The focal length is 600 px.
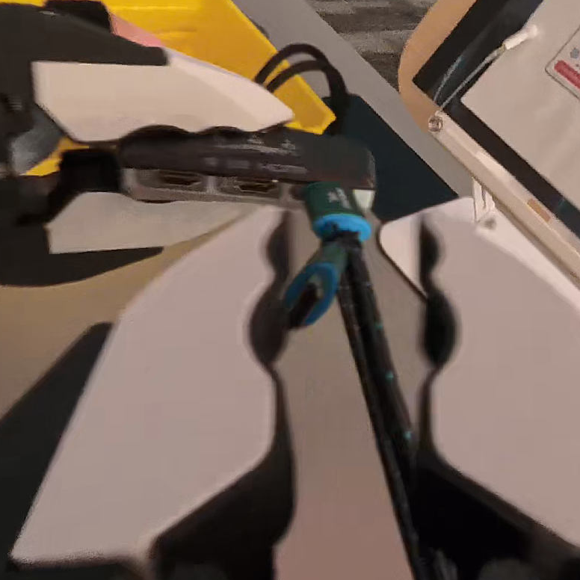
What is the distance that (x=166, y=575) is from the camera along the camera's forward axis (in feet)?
0.23

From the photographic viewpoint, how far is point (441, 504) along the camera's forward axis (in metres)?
0.07

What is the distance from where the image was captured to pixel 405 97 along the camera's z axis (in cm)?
45.3

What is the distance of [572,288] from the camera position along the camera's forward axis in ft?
1.84

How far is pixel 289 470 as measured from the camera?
0.294ft
